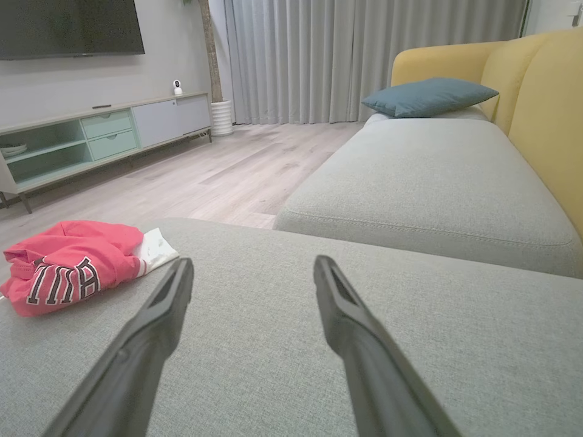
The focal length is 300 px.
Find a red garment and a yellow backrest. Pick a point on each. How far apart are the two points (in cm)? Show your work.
Red garment: pixel (71, 261), depth ~ 36.0 cm
Yellow backrest: pixel (574, 129), depth ~ 61.5 cm
Gap in the image plane ~ 96.6 cm
Depth gap = 61.5 - 36.0 = 25.5 cm
Straight-line distance = sqrt(gap in the image plane**2 + depth gap**2) = sqrt(96.6**2 + 25.5**2) = 99.9 cm
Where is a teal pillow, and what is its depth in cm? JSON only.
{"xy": [422, 99], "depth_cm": 138.2}
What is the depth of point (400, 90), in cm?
153.9
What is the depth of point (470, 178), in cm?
63.3
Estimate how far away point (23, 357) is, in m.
0.318
